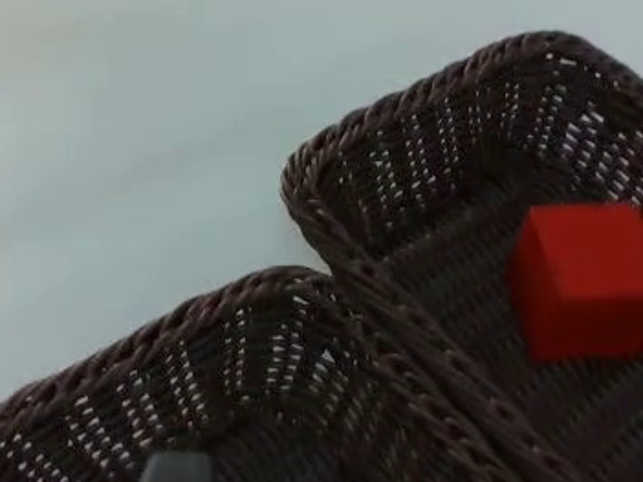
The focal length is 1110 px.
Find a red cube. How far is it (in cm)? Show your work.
Location: (590, 283)
Opposite edges: (587, 205), (595, 355)
Apparent size = sqrt((595 - 587)^2 + (355 - 205)^2) = 150 px
True size ≈ 6.5 cm
Depth = focal length * true size / apparent size = 1110 * 6.5 / 150 = 48.1 cm
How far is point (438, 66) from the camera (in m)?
0.635
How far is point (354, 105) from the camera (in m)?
0.615
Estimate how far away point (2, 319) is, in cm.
51.9
